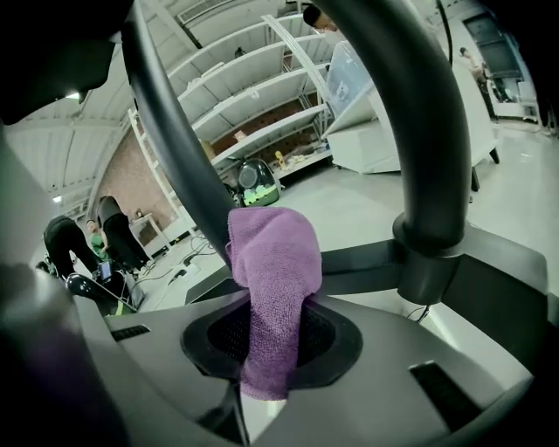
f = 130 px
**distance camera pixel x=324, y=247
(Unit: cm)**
32.9

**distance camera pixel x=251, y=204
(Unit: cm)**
104.8

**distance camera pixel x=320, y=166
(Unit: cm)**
163.0

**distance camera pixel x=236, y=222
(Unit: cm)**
12.3

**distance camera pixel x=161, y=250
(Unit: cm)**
238.1

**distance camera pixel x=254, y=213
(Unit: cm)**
12.4

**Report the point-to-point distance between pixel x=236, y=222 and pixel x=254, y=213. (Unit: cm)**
2.0

